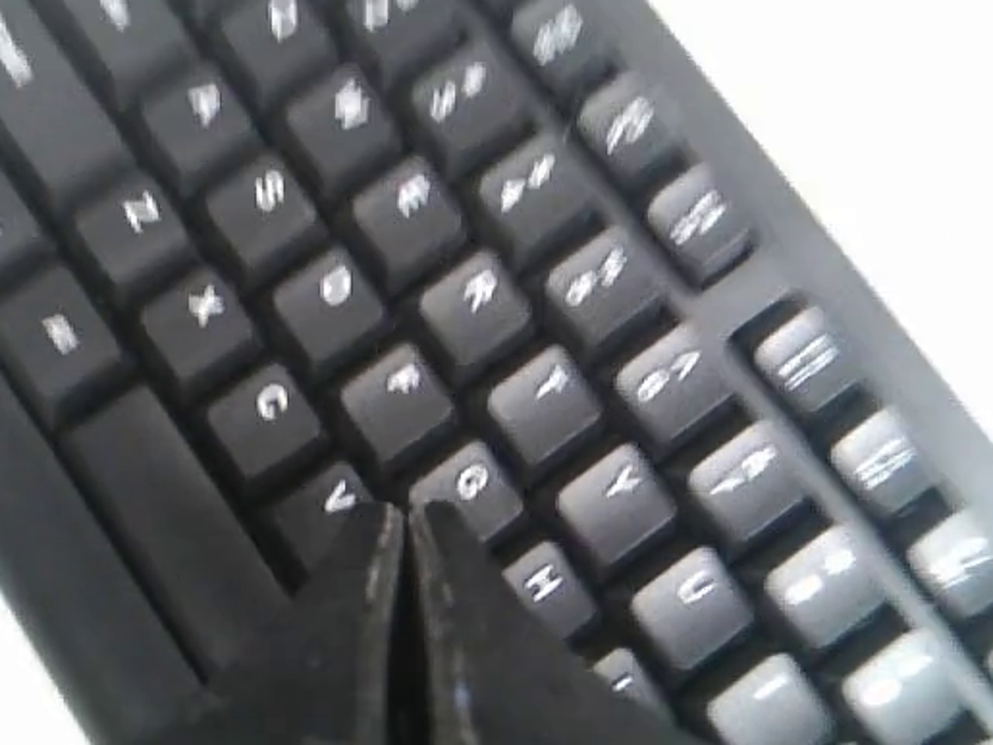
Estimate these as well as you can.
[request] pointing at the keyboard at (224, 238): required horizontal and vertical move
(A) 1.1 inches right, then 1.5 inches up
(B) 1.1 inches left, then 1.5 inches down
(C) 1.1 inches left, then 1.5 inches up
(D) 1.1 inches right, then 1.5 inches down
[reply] (C) 1.1 inches left, then 1.5 inches up
